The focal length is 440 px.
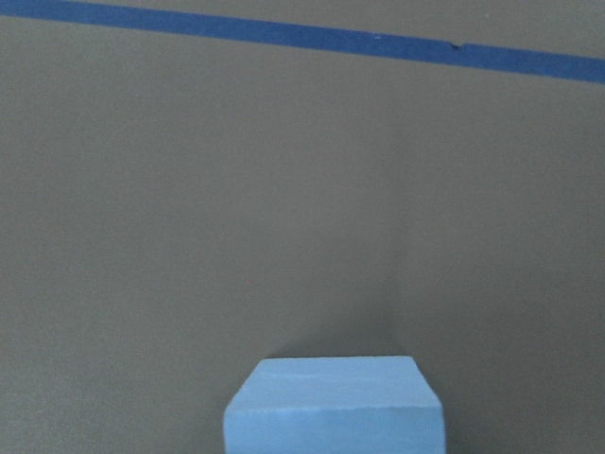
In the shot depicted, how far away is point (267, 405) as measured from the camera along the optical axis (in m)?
0.125

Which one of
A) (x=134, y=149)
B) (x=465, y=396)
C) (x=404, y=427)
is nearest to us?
(x=404, y=427)

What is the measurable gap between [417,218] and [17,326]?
0.607ft

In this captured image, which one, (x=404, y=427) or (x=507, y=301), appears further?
(x=507, y=301)

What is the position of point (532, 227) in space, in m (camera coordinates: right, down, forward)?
(0.093, -0.001, 0.177)

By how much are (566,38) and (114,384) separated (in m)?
0.241

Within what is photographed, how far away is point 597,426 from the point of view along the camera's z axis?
0.560 feet

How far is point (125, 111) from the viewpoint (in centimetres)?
19.9

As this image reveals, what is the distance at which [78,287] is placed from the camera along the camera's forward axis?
197mm

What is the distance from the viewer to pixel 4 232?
20.2 centimetres

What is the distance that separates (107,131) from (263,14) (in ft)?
0.287

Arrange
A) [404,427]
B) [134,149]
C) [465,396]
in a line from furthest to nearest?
1. [134,149]
2. [465,396]
3. [404,427]

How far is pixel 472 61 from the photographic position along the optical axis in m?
0.183

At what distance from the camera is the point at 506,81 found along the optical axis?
181mm

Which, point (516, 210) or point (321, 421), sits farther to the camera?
point (516, 210)

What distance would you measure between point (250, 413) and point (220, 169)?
107 mm

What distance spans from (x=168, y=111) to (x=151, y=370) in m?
0.115

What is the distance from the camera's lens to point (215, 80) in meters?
0.195

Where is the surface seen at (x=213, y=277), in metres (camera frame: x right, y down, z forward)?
(-0.039, 0.021, 0.190)

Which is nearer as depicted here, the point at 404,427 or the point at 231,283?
the point at 404,427

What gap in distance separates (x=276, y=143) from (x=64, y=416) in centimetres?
15.3

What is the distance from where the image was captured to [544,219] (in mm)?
177

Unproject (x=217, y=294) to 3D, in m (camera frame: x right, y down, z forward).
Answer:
(-0.037, 0.028, 0.190)
